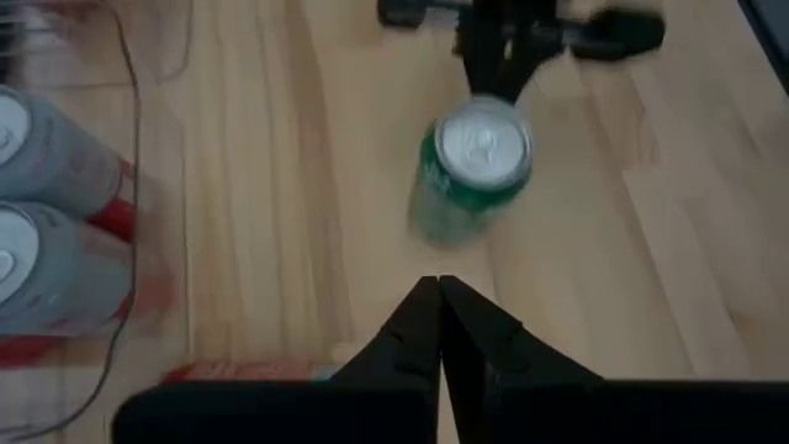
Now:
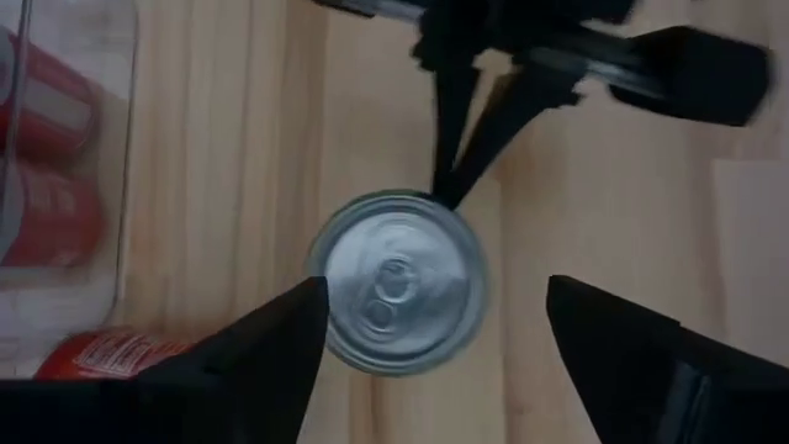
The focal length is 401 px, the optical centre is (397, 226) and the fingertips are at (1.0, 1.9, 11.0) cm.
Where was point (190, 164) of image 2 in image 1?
[236, 229]
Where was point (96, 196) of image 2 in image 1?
[165, 263]
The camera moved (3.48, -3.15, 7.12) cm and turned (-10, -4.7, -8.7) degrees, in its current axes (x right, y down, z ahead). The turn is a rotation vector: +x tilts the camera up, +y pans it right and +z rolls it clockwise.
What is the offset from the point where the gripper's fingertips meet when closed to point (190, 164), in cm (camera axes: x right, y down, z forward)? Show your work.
Same point in image 1: (236, 229)
Lens distortion: small
With the camera's turn undone = (236, 229) rotated by (10, 4.7, 8.7) degrees = (277, 138)
Disparity in x = 277 - 190 = 87 px
Pixels from centre = 277 - 397 = -120 px
Depth = (focal length · move right - pixels from centre · move ahead) / disparity = (401 · 3.48 - (-120) · 7.12) / 87 = (1395.48 - (-854.4)) / 87 = 2249.88 / 87 = 25.9 cm
Right of the camera = (x - centre x) · depth / focal length = (190 - 397) · 25.9 / 401 = -13.4 cm
Down from the camera = (y - centre y) · depth / focal length = (164 - 226) · 25.9 / 401 = -4.0 cm
From the fingertips = (right, down, depth) - fingertips = (-13.4, -4.0, 25.9) - (1.0, 1.9, 11.0) = (-14.4, -5.9, 14.9) cm
Is that point where the fingertips would close? no
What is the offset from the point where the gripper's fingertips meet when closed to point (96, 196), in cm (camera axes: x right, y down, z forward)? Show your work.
Same point in image 1: (165, 263)
Lens distortion: small
With the camera's turn undone = (165, 263) rotated by (10, 4.7, 8.7) degrees = (208, 161)
Disparity in x = 208 - 96 = 112 px
Pixels from centre = 208 - 397 = -189 px
Depth = (focal length · move right - pixels from centre · move ahead) / disparity = (401 · 3.48 - (-189) · 7.12) / 112 = (1395.48 - (-1345.68)) / 112 = 2741.16 / 112 = 24.5 cm
Right of the camera ≈ -18.6 cm
Down from the camera ≈ -1.8 cm
From the fingertips = (right, down, depth) - fingertips = (-18.6, -1.8, 24.5) - (1.0, 1.9, 11.0) = (-19.6, -3.7, 13.5) cm
Is that point where the fingertips would close? no
